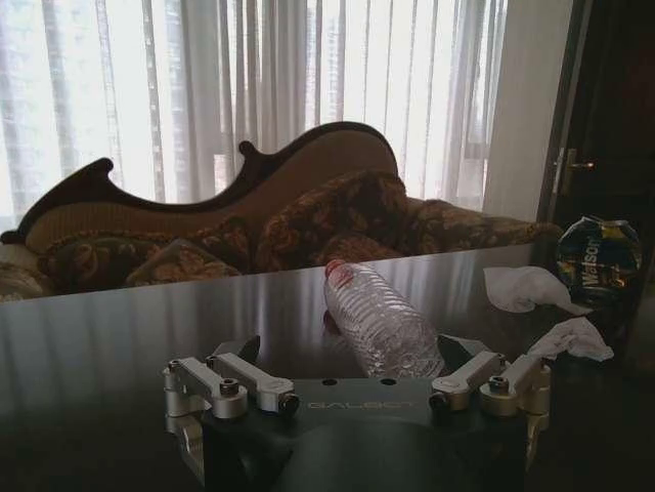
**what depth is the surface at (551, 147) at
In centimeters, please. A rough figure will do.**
around 212 cm

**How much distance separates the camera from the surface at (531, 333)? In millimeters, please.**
around 418 mm

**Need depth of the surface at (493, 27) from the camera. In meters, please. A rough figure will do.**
around 2.86 m

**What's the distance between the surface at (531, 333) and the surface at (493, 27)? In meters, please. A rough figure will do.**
around 3.12 m

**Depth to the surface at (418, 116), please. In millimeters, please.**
around 2758 mm

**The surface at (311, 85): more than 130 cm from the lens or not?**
yes

